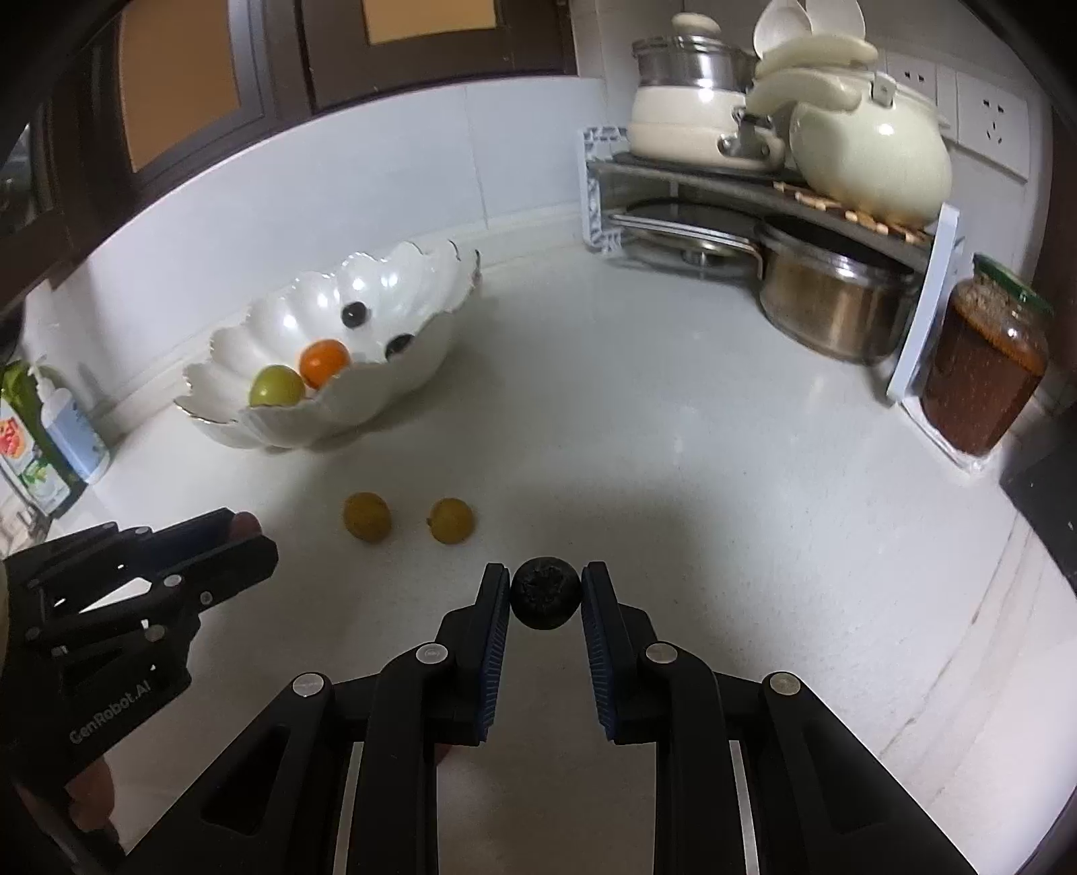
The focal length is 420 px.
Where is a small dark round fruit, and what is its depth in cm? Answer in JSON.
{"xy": [546, 593], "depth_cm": 11.1}
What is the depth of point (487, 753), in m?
0.133
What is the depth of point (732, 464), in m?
0.224
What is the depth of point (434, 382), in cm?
30.8
